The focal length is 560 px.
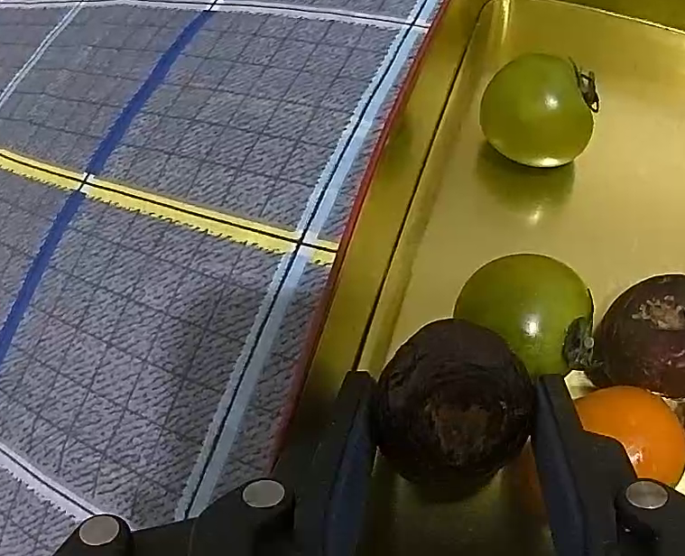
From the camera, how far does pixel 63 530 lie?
6.07 inches

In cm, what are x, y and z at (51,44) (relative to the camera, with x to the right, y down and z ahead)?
(-17.0, -12.4, 26.3)

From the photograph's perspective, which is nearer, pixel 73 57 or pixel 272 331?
pixel 272 331

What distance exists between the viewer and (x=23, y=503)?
0.526ft

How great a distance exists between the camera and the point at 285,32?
22.7cm

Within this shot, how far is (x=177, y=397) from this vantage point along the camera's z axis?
16.6cm

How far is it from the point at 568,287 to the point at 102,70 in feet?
0.764

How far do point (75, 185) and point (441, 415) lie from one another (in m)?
0.184

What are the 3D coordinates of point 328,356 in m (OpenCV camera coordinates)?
(-0.003, 0.017, 0.123)

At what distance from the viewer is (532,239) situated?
0.166 m

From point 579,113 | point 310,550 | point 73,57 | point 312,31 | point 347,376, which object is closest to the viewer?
point 310,550

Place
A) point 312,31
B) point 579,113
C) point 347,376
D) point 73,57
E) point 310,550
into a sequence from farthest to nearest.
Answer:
point 73,57 → point 312,31 → point 579,113 → point 347,376 → point 310,550

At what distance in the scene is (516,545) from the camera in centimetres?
13.0

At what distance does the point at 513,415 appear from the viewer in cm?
10.0

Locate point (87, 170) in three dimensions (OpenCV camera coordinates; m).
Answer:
(-0.109, -0.043, 0.214)

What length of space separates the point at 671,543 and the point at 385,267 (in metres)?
0.112

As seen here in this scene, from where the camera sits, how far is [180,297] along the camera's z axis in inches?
7.11

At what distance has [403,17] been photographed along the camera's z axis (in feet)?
0.718

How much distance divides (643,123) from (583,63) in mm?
36

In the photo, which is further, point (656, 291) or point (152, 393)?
point (152, 393)

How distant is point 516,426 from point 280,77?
0.556ft

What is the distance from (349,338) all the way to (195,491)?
6.9cm
